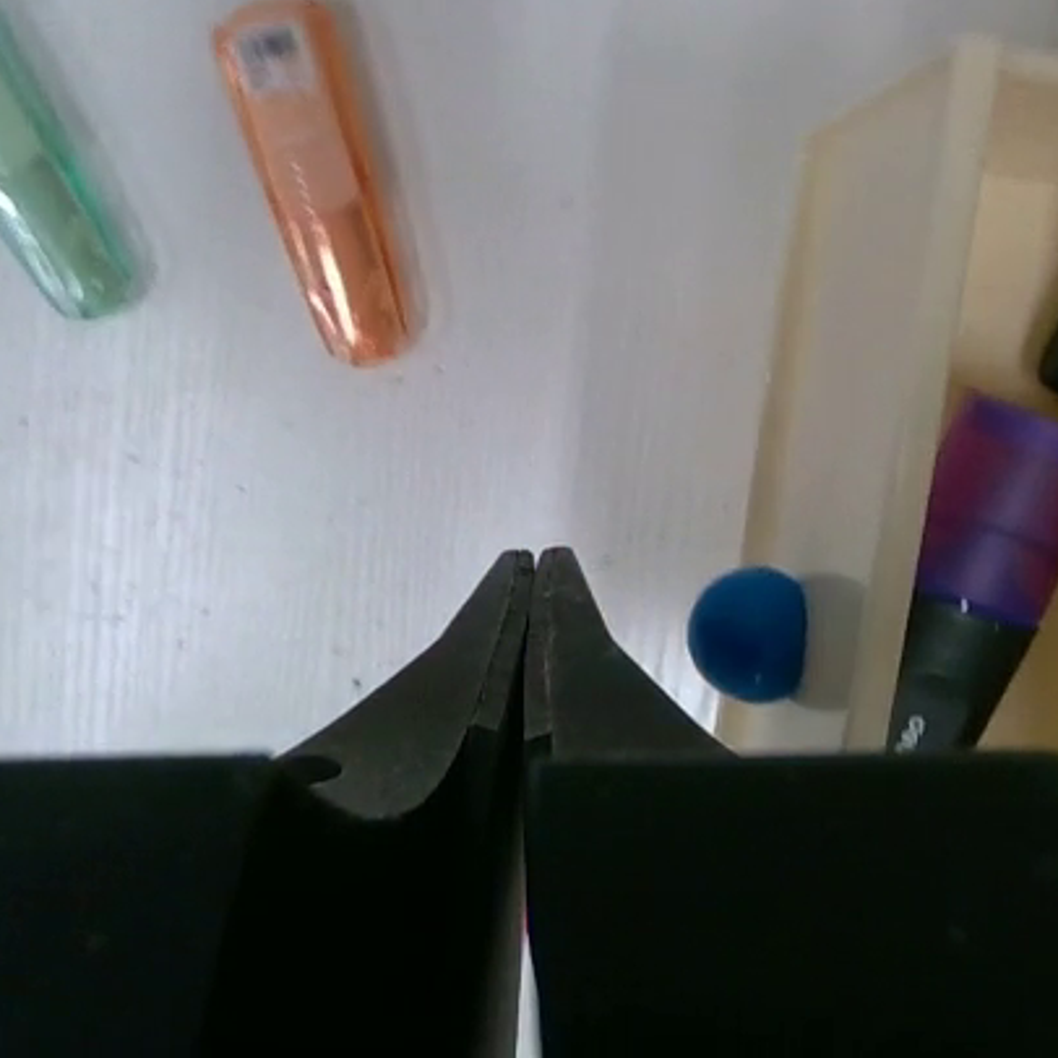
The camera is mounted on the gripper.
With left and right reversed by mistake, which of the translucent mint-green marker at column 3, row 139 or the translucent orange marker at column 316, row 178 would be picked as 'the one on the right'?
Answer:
the translucent mint-green marker
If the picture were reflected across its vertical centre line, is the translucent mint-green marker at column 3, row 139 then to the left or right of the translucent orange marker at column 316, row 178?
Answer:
right
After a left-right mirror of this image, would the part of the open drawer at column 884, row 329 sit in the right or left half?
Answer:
left
